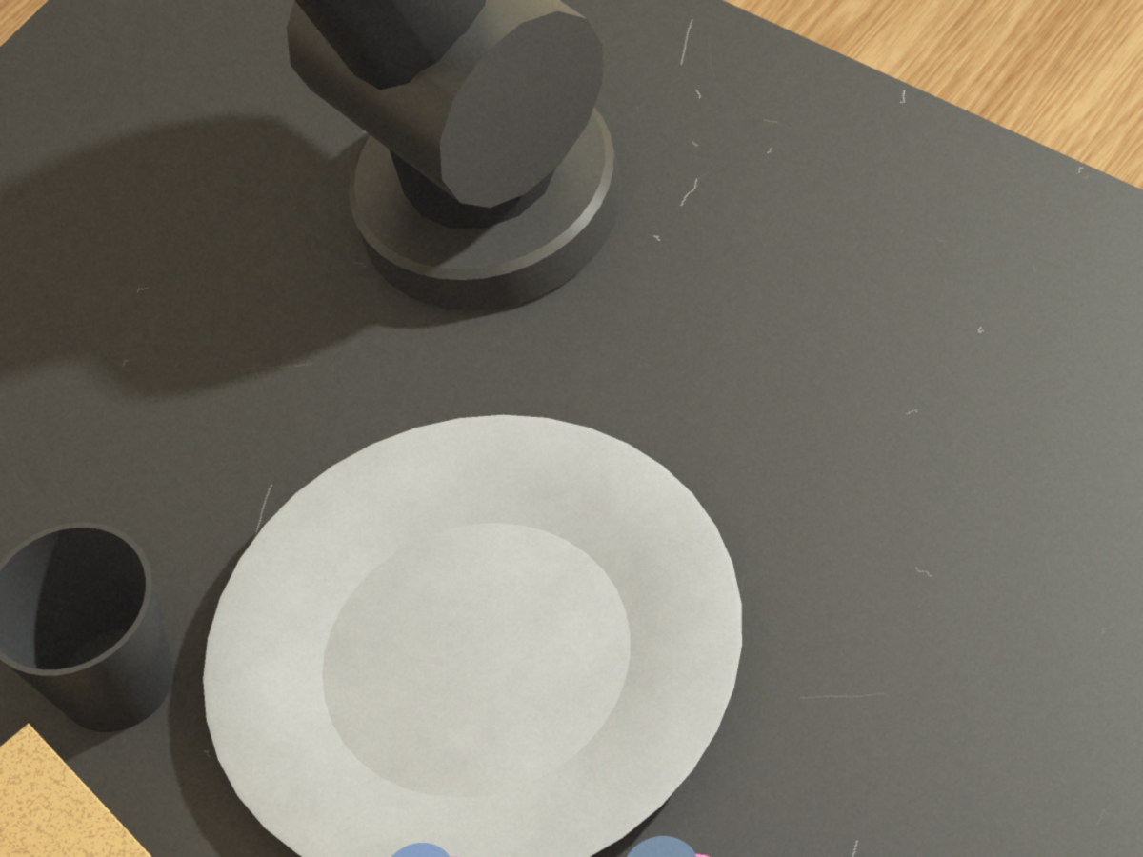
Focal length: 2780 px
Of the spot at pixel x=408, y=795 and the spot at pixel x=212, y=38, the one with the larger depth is the spot at pixel x=212, y=38.
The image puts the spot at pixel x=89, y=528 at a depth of 1.34 metres.
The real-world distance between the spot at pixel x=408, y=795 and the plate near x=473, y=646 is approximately 0.08 metres.
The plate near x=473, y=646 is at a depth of 1.35 metres.
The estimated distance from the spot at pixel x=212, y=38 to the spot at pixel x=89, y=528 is 0.39 metres.
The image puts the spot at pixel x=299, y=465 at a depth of 1.43 metres.
